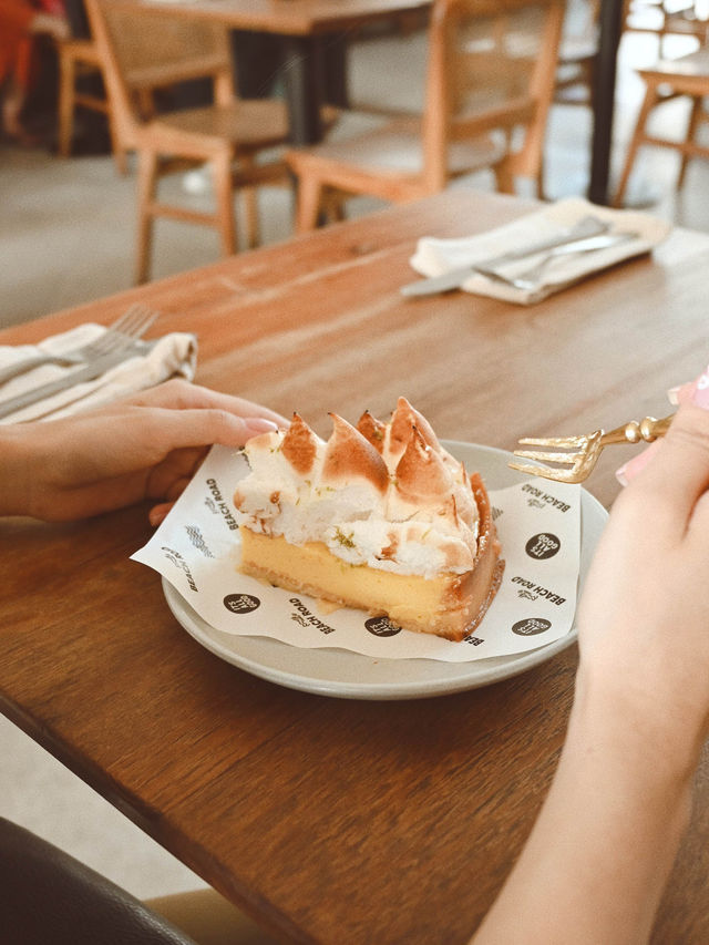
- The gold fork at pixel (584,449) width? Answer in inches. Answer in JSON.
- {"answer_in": 0.7}
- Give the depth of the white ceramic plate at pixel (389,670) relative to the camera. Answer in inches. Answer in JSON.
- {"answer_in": 26.0}
